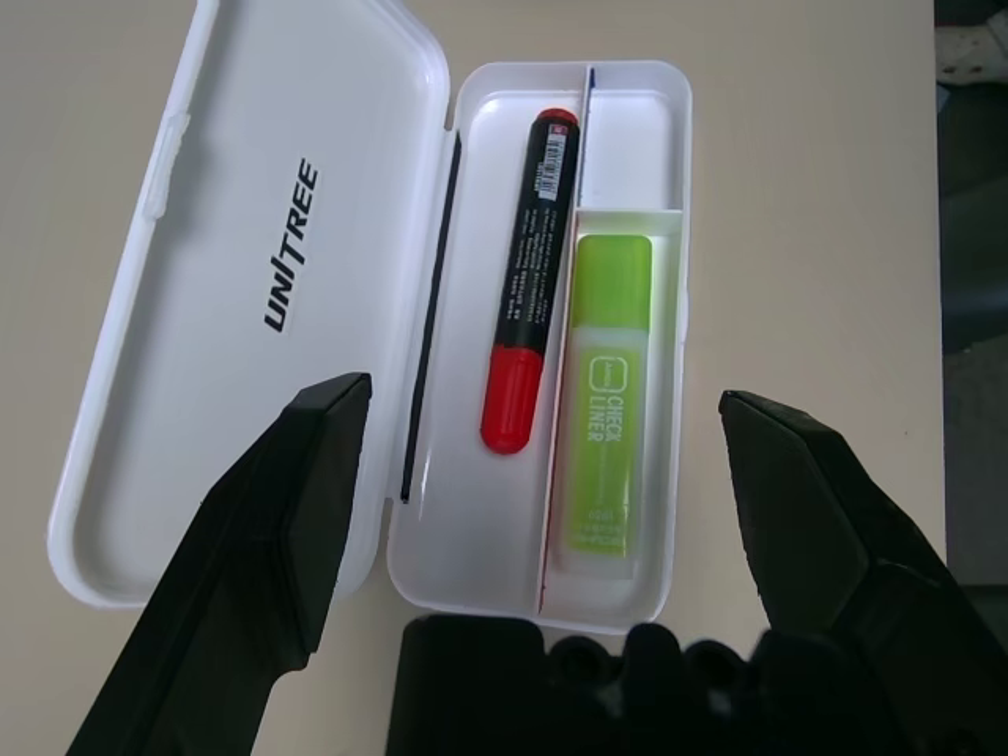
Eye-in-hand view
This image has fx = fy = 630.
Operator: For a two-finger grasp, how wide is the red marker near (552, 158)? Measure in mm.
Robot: Looks like 17 mm.
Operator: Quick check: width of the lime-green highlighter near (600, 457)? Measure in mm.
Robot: 25 mm
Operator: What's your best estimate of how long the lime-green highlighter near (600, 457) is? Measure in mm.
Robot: Probably 112 mm.
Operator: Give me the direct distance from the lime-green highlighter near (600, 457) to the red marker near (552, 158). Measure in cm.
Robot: The distance is about 10.6 cm.
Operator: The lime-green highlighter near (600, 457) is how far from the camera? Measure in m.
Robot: Depth: 0.192 m.
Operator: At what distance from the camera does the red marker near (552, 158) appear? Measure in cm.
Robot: 21.9 cm or so.
